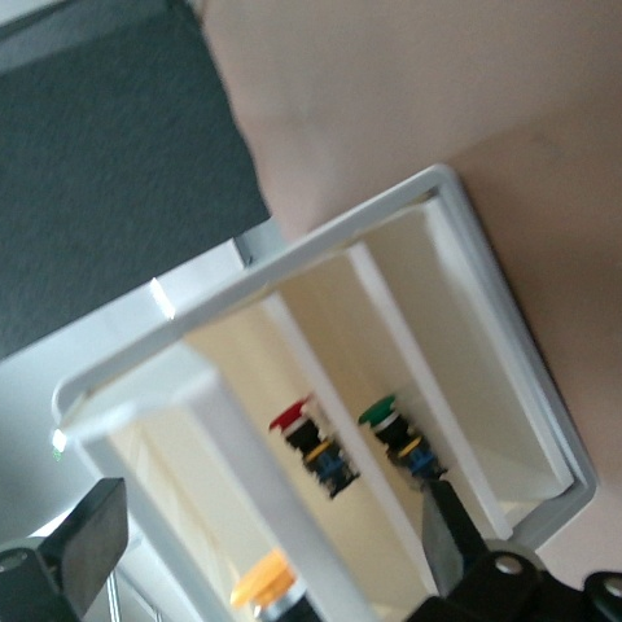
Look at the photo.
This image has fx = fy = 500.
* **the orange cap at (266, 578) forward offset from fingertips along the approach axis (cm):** 5.0
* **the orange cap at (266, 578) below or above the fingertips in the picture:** below
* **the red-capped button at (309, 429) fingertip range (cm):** 24.5
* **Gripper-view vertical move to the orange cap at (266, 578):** down
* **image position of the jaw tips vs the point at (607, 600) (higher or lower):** higher
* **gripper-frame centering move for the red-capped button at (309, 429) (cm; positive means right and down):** [1.2, 5.0]
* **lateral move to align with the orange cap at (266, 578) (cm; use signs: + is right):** -0.7
